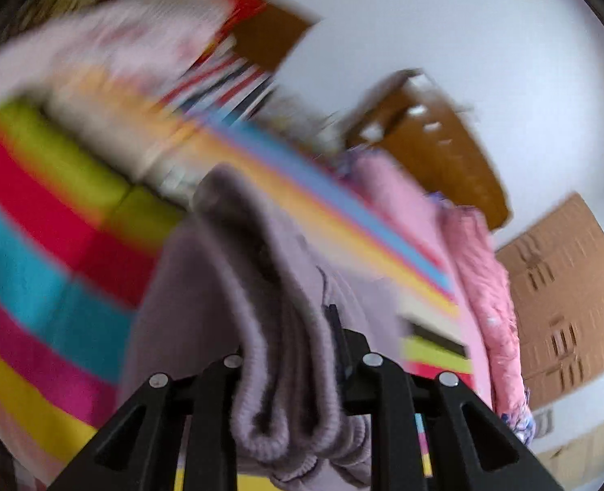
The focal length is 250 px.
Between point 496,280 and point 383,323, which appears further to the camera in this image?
point 496,280

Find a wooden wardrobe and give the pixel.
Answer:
[561, 293]

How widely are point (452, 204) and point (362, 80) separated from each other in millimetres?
1131

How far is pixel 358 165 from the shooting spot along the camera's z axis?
1262 millimetres

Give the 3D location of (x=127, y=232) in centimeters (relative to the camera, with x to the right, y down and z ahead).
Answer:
(-17.4, -1.5, 20.5)

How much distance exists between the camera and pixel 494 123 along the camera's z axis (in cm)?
128.7

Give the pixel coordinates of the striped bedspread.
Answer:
(42,236)

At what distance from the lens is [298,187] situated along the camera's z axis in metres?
0.429

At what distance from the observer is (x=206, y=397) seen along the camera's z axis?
61 mm

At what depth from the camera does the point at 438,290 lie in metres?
0.573

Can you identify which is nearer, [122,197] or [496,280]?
[122,197]

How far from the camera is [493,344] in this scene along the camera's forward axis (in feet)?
2.945

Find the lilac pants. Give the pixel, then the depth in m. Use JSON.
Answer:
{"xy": [265, 309], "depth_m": 0.100}

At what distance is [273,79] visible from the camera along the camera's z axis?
124.6cm

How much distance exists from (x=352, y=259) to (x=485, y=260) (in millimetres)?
1152

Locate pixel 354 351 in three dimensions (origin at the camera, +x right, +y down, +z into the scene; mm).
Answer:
(20, 40, 86)

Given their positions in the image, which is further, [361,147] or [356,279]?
[361,147]

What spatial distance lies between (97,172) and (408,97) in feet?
5.048

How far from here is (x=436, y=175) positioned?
1.515 m

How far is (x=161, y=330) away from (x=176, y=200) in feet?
0.502
